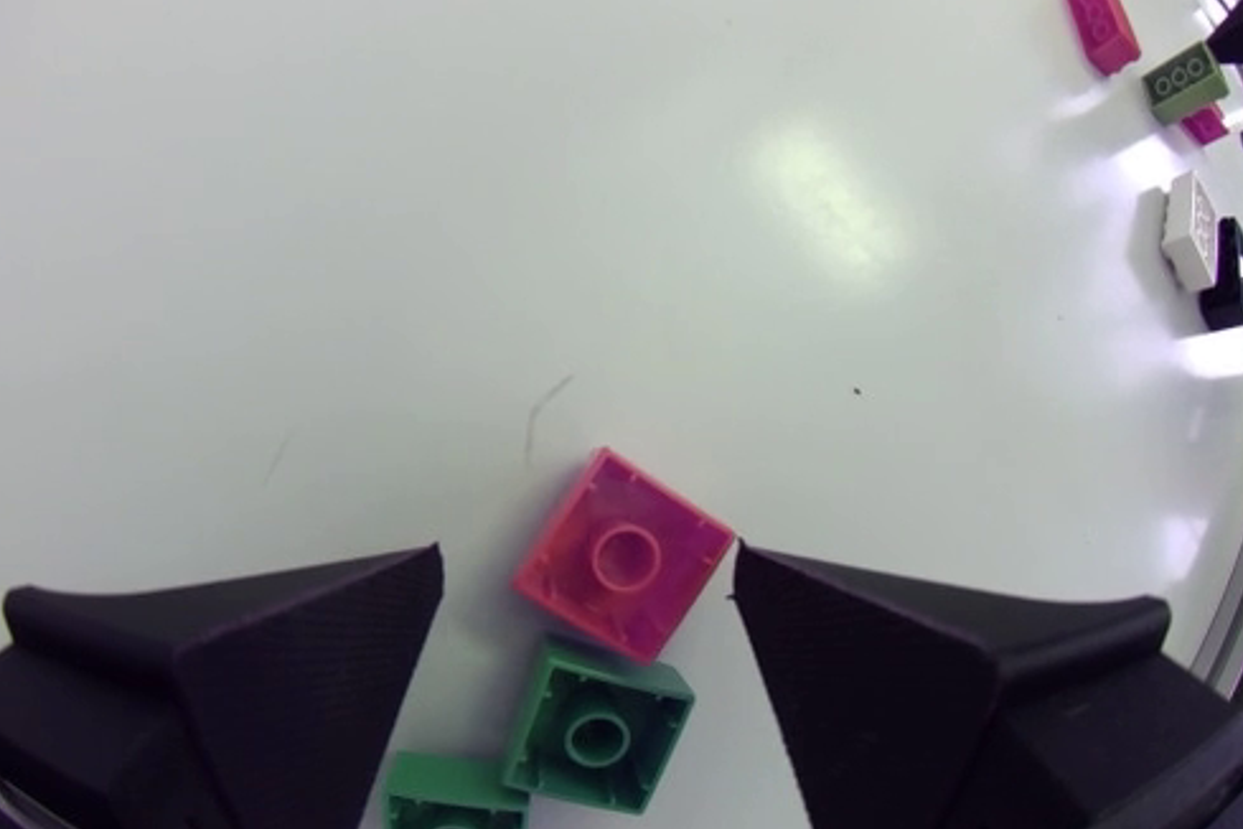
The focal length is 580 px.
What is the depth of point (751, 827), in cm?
12.5
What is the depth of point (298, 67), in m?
0.131
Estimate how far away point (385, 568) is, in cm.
9.0
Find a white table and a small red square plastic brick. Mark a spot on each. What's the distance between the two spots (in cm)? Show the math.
White table: at (306, 250), depth ≈ 12.7 cm
Small red square plastic brick: at (626, 542), depth ≈ 10.8 cm
Gap across the image ≈ 10.0 cm
Depth gap = 12.7 - 10.8 = 1.9 cm
Distance = √(gap across the image² + depth gap²) = √(10.0² + 1.9²) = 10.2 cm
